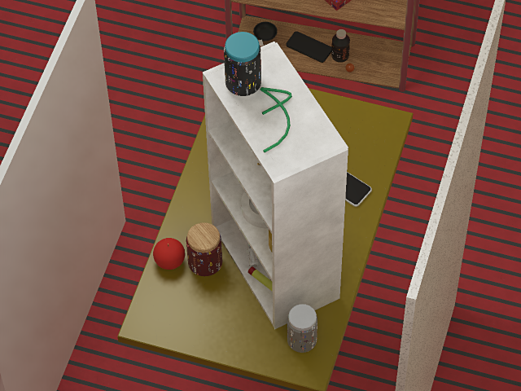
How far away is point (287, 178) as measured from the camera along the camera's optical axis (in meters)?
3.678

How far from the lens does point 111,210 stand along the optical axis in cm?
526.1

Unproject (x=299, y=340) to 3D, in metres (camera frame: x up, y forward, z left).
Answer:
(-0.335, 4.103, -0.091)

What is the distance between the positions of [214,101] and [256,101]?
0.161 meters

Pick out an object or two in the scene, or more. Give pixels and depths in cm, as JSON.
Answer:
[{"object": "jar", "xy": [204, 249], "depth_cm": 417.2}]

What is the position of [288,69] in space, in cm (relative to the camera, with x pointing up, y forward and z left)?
(27.1, 382.3, -6.1)

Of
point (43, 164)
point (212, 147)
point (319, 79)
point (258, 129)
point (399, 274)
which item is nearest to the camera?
point (258, 129)

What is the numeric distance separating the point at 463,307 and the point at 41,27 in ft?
5.607

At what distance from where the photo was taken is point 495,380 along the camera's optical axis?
5152 millimetres

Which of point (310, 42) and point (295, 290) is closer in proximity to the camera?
point (295, 290)

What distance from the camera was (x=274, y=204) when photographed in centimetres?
373.5

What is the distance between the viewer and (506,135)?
18.434 feet

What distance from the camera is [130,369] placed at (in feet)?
17.002

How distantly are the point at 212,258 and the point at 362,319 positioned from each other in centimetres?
115.5

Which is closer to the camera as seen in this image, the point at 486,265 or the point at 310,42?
the point at 486,265

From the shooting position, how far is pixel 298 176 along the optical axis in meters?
3.691

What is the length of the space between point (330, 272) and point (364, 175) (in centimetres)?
40.5

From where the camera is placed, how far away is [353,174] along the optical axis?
4.430 metres
